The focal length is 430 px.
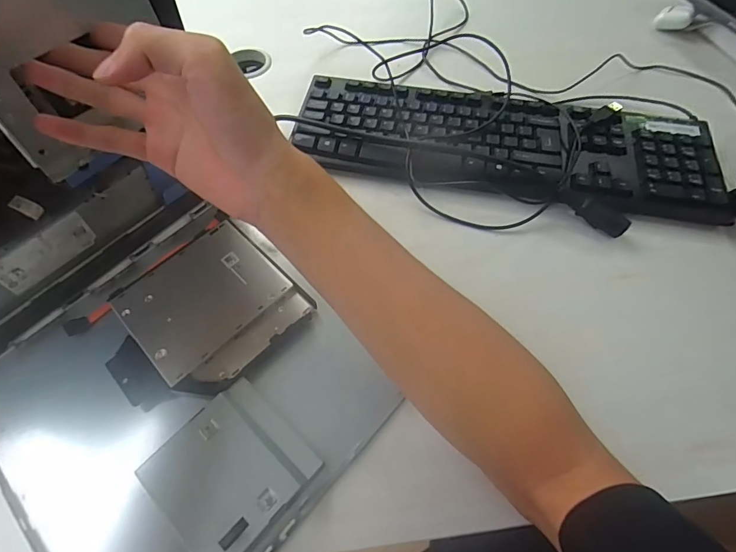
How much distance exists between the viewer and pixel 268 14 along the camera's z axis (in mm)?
631

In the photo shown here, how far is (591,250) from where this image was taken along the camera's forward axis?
0.436 metres

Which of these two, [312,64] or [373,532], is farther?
[312,64]

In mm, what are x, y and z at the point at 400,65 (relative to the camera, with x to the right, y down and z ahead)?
(42, -287, 578)

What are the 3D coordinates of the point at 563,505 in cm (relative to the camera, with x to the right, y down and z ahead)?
(10.5, 12.4, 25.2)

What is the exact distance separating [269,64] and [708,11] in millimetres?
578

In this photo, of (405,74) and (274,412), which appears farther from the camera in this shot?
(405,74)

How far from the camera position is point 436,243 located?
1.485 ft

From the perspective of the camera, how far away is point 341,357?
35.8 cm

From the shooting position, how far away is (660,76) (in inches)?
22.08

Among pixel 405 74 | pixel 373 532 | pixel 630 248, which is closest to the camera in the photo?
pixel 373 532

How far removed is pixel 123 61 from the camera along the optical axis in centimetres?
20.0

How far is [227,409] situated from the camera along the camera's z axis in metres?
0.333

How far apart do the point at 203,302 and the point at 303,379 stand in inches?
4.36

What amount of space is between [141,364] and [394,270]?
0.230 metres

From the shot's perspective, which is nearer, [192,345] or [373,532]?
[373,532]

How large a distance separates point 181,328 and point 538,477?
0.923 ft

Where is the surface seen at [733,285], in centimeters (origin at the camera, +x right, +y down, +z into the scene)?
(38.8, 0.8, 49.1)

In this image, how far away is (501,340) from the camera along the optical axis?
0.824 feet

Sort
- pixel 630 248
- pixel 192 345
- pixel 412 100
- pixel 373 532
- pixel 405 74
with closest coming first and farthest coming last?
pixel 373 532 < pixel 192 345 < pixel 630 248 < pixel 412 100 < pixel 405 74

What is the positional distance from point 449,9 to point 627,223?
0.402 m

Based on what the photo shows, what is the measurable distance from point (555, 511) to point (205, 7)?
72.6cm

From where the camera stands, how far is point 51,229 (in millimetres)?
345
